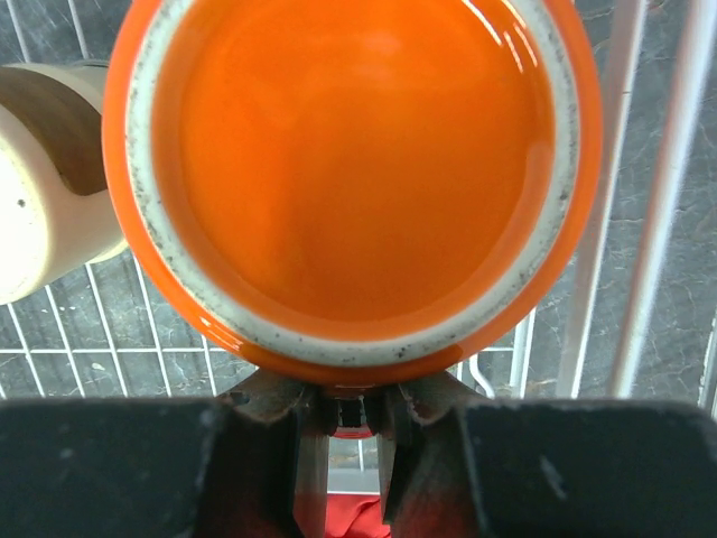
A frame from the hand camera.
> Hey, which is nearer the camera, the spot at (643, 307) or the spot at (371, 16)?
spot at (371, 16)
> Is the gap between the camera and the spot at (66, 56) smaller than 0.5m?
yep
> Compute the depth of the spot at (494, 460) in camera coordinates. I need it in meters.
0.032
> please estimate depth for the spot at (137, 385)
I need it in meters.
0.304
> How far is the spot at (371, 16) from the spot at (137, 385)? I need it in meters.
0.307
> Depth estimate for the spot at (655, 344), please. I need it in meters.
0.254
